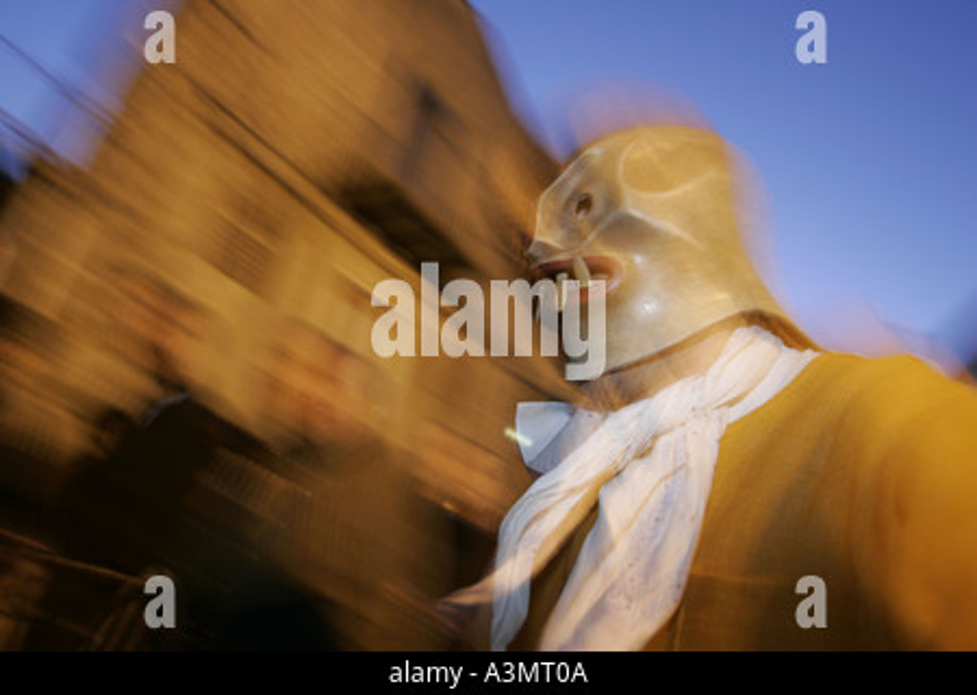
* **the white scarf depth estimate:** 724 millimetres.
